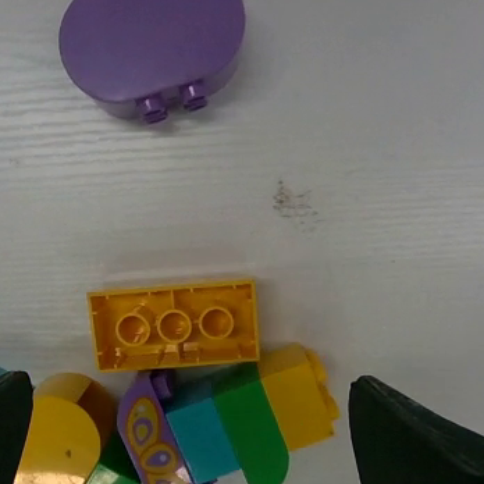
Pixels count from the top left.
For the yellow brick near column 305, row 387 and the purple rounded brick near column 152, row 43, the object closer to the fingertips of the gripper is the yellow brick.
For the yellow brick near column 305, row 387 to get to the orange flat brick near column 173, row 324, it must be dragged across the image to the left.
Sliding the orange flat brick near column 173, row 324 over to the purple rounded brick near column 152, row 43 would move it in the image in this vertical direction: up.
